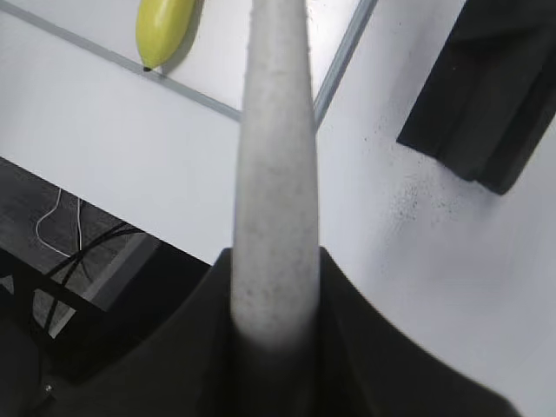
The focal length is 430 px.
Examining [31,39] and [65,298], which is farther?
[65,298]

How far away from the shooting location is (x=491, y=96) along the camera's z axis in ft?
0.86

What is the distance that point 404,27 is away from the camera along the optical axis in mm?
300

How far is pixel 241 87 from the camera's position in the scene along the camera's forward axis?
0.33 meters

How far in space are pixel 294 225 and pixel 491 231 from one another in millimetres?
269

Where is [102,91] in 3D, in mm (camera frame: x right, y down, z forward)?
(-150, -86, 364)

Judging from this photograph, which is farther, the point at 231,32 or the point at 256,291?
the point at 231,32

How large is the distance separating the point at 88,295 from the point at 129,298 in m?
0.18

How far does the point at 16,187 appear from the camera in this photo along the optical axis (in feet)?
4.33

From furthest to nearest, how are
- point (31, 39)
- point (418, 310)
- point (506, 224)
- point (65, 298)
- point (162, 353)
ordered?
point (65, 298), point (31, 39), point (418, 310), point (506, 224), point (162, 353)

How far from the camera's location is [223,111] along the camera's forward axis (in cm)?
33.8

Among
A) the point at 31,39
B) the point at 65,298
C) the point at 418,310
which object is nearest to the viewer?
the point at 418,310

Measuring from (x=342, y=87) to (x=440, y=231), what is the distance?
130 mm

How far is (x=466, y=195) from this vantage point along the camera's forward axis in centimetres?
31.0

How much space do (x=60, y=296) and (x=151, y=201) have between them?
26.3 cm

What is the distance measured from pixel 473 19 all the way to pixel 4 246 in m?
1.52

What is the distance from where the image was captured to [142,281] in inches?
26.66

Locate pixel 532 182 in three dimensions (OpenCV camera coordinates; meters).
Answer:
(0.175, -0.007, 0.298)

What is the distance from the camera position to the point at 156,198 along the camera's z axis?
0.37m

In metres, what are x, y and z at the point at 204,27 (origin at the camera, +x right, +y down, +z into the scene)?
(-0.057, -0.126, 0.327)

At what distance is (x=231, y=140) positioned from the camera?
1.133 ft

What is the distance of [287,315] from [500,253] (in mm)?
275

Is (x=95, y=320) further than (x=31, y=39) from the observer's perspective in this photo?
Yes
